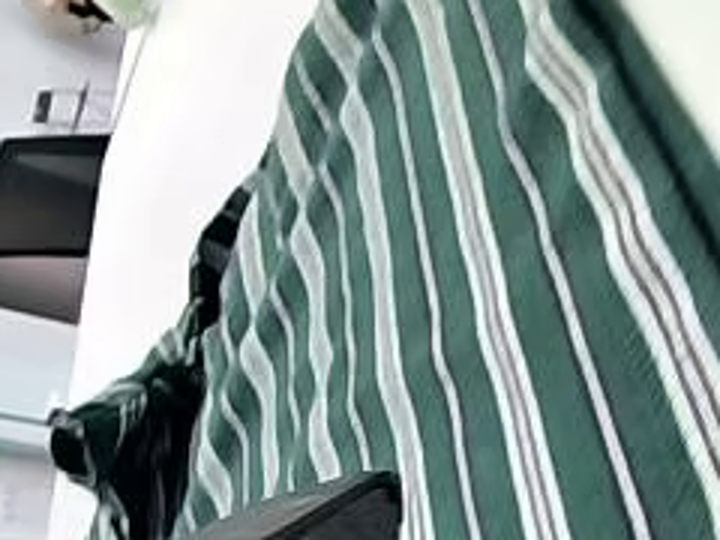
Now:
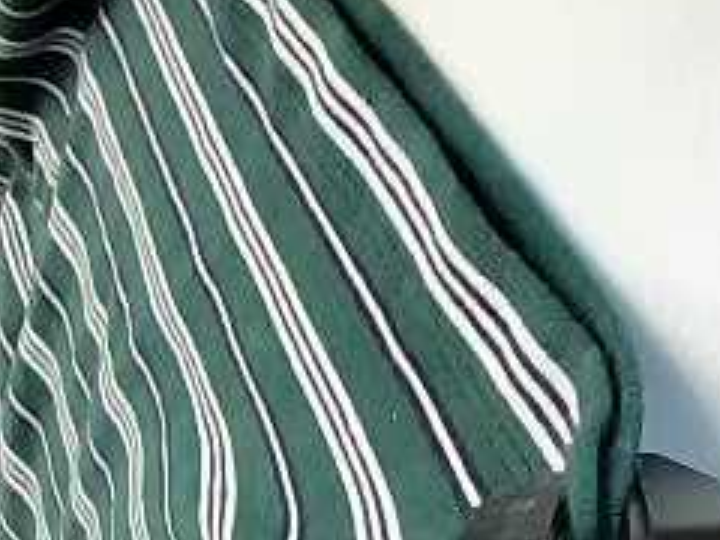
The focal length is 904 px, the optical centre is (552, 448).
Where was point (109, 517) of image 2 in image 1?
out of view
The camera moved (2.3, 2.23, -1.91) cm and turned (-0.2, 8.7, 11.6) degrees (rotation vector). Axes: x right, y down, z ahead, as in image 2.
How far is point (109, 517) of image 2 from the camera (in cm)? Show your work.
Same point in image 1: out of view, so can't triangulate
Depth by eye ≈ 22.3 cm
